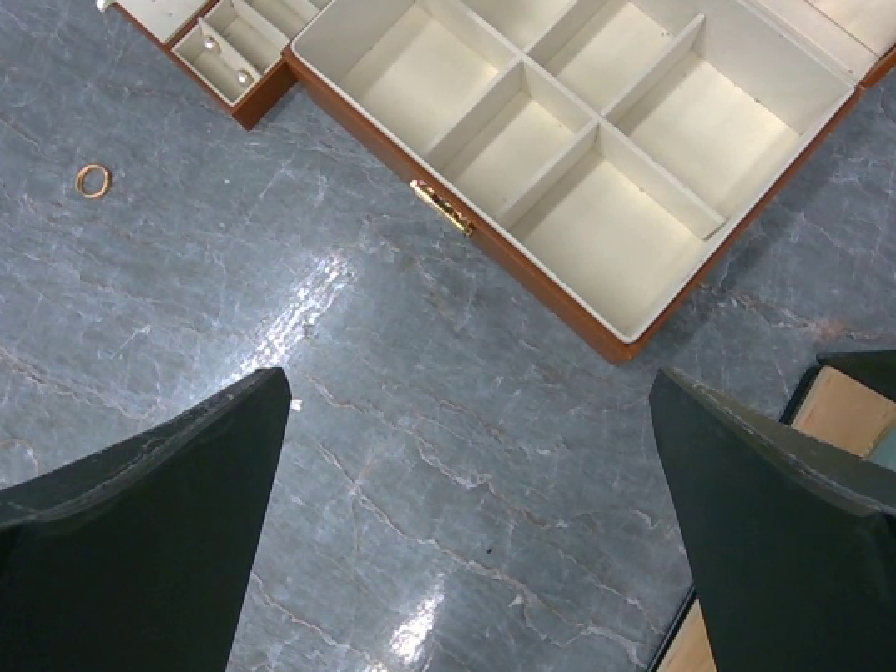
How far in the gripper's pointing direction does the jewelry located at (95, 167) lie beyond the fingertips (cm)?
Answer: 22.7
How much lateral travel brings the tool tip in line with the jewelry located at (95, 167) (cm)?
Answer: 22.2 left
